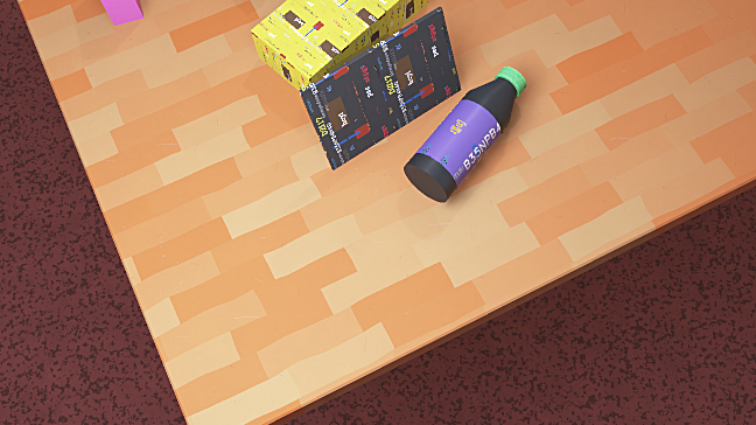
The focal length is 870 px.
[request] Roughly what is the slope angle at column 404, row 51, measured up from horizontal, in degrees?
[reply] 70 degrees
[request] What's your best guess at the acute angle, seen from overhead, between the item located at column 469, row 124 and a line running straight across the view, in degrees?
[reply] 52 degrees
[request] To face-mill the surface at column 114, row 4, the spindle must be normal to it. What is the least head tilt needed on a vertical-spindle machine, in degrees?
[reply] 90 degrees
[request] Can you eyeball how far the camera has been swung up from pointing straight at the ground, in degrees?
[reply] 24 degrees
